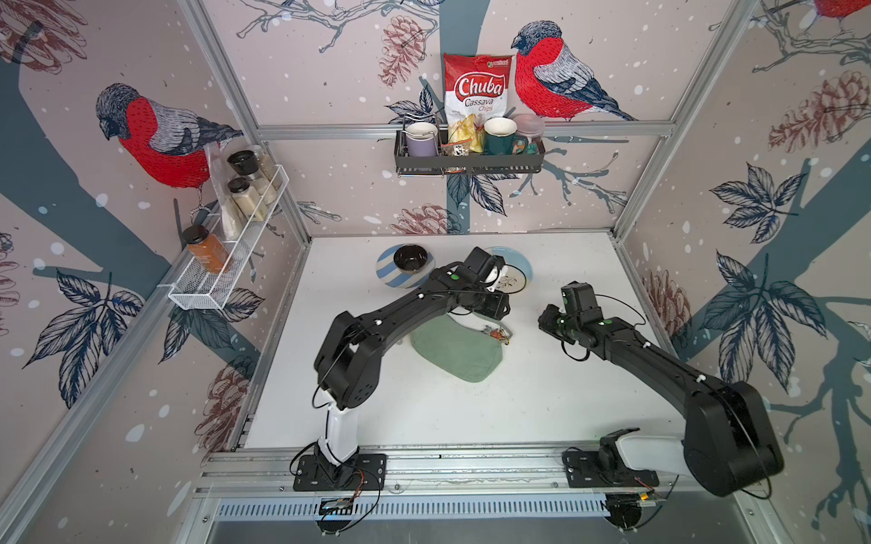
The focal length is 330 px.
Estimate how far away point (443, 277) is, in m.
0.645
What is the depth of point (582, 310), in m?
0.684
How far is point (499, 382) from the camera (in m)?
0.889
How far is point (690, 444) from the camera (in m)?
0.448
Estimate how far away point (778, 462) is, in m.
0.423
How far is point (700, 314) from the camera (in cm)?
88.7
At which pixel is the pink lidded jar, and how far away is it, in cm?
(531, 127), 86.0 cm
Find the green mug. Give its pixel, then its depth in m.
(501, 135), 0.807 m
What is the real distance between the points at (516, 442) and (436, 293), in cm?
46.9
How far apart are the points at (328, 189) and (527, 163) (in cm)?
65.8
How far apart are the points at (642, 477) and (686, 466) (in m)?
0.342
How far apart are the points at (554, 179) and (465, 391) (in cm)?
75.5
